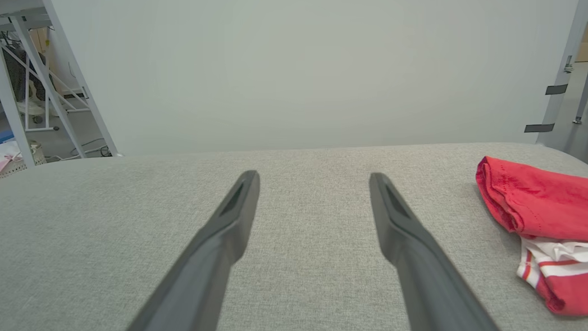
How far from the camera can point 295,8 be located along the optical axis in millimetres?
585

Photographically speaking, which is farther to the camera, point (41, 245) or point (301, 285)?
point (41, 245)

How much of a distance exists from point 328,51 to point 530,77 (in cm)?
45.9

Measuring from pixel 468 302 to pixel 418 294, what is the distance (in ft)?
0.036

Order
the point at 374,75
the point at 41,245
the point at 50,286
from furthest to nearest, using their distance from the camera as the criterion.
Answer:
the point at 374,75
the point at 41,245
the point at 50,286

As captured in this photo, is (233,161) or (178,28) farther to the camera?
(178,28)

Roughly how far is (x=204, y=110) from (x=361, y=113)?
16.52 inches

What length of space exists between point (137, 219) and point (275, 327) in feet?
0.761

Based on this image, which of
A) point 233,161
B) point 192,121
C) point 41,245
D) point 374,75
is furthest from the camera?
point 192,121

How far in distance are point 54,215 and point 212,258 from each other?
44.0 centimetres

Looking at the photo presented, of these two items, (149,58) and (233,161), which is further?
(149,58)

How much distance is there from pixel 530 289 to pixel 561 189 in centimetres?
12.8

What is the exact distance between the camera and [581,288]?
0.196 meters

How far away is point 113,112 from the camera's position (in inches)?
31.79

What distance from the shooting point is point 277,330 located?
8.46 inches

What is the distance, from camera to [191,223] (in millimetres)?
329

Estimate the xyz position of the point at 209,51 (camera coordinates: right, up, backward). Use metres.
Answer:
(-0.207, 0.278, -0.666)

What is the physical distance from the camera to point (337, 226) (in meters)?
0.298

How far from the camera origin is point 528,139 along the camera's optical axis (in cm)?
65.1

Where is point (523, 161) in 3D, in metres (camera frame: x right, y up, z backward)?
(0.337, 0.005, -0.387)

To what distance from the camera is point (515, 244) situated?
0.252 m

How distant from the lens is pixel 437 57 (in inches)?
23.19

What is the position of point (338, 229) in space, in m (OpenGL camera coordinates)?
(0.048, -0.068, -0.294)
